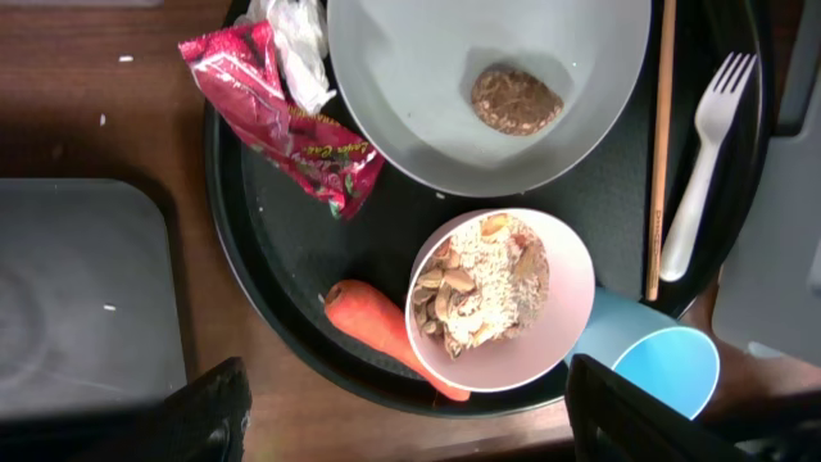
- Picture-wise, does getting the carrot at 361,312 to the white fork at 722,95 require moving it down or up?
= up
- In which horizontal direction in the image should the gripper be moved to increase its clearance from the blue cup at 657,352?
= left
- To reach the white fork at 722,95, which way would the carrot at 361,312 need to slide across the image, right or left?
= right
- Measured from the blue cup at 657,352, is the white fork at 722,95 up or down in the camera frame?
= up
- Does moving the gripper forward 60 millimeters result in the fingertips passing the carrot at 361,312?
= no
